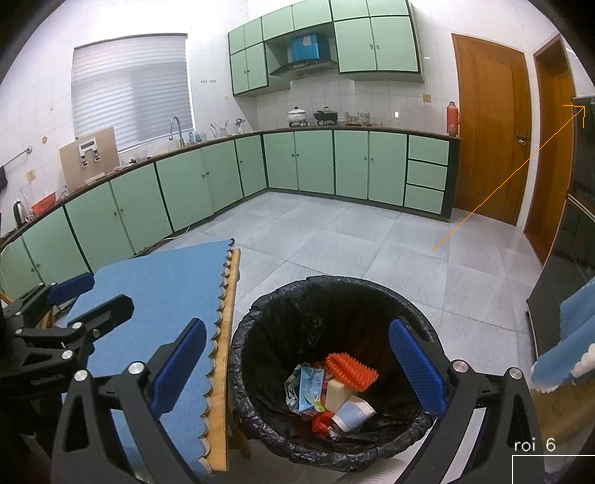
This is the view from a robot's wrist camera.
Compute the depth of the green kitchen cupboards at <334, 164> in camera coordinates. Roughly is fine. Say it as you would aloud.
seven feet

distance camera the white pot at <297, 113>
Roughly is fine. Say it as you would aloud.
eight feet

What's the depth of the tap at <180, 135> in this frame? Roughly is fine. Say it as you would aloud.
seven feet

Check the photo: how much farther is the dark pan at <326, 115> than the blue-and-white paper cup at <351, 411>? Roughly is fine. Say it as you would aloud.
six feet

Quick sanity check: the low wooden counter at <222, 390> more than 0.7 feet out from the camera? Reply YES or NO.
YES

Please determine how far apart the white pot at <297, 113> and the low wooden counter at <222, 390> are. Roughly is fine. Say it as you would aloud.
nine feet

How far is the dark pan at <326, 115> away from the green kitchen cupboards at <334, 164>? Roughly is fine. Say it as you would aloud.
two feet

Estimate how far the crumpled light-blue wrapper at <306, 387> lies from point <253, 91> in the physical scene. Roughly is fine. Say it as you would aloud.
ten feet

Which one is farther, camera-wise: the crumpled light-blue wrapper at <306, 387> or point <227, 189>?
point <227, 189>

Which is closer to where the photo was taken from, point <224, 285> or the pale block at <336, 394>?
the pale block at <336, 394>

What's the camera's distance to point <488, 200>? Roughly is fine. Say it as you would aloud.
six feet

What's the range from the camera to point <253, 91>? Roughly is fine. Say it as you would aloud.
eight feet

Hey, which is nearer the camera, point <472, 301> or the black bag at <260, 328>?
the black bag at <260, 328>

